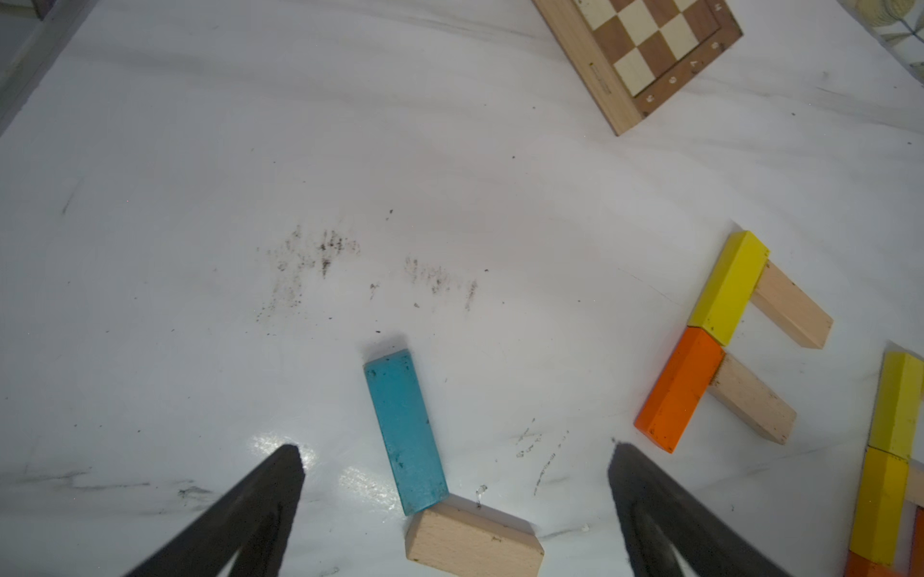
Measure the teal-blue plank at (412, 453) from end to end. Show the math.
Real size ≈ 9.2 cm
Edges: (385, 356), (427, 507)
Size in the image = √((427 − 385)² + (507 − 356)²) = 157 px
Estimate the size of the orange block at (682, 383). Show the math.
Real size ≈ 9.0 cm
Edges: (652, 440), (708, 334)
Size in the image = √((708 − 652)² + (440 − 334)²) = 120 px
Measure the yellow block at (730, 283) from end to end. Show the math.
Real size ≈ 8.8 cm
Edges: (708, 332), (754, 235)
Size in the image = √((754 − 708)² + (332 − 235)²) = 107 px
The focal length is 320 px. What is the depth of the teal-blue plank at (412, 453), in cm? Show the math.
Depth = focal length × real size / size in the image = 320 × 9.2 / 157 = 18.8 cm
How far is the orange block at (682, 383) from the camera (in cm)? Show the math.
Depth = focal length × real size / size in the image = 320 × 9.0 / 120 = 24.0 cm
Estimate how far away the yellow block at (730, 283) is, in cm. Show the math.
Depth = focal length × real size / size in the image = 320 × 8.8 / 107 = 26.3 cm
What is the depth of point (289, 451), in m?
0.09
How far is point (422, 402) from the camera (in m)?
0.20
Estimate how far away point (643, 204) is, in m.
0.26
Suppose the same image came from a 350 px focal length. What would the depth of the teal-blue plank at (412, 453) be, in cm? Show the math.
Depth = focal length × real size / size in the image = 350 × 9.2 / 157 = 20.5 cm
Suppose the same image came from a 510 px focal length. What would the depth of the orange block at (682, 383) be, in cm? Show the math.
Depth = focal length × real size / size in the image = 510 × 9.0 / 120 = 38.2 cm
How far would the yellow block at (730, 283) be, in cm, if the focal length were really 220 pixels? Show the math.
Depth = focal length × real size / size in the image = 220 × 8.8 / 107 = 18.1 cm
